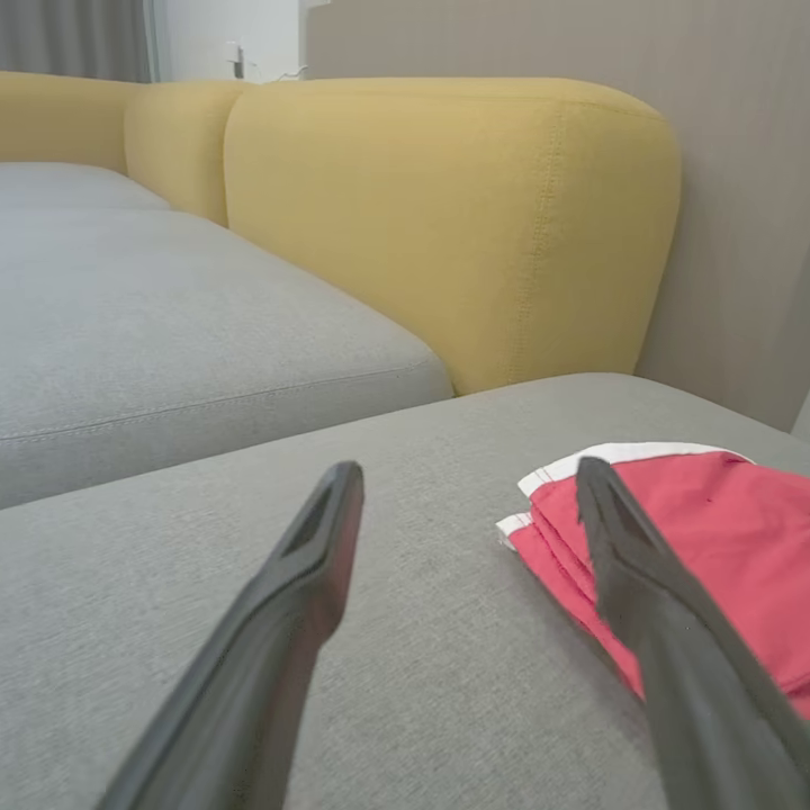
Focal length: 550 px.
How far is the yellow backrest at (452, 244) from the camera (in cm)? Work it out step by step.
True size ≈ 42.3 cm
Edges: (452, 79), (452, 380)
Size in the image = 380 − 79 = 301 px
Depth = focal length × true size / size in the image = 550 × 42.3 / 301 = 77.3 cm
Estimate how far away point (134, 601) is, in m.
0.254
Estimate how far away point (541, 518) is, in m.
0.285
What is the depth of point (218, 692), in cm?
6.1
